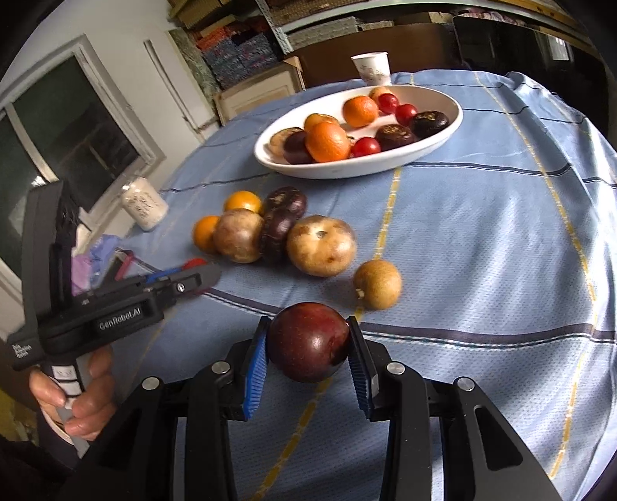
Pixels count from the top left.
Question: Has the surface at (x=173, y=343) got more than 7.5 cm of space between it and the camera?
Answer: yes

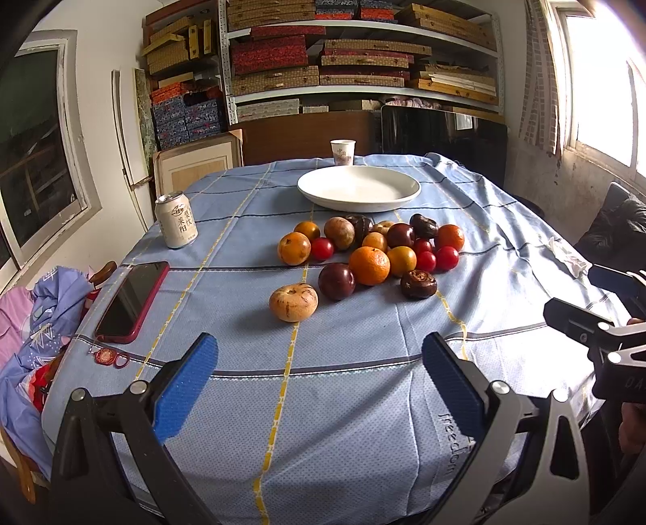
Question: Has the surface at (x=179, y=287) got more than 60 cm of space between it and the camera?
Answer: no

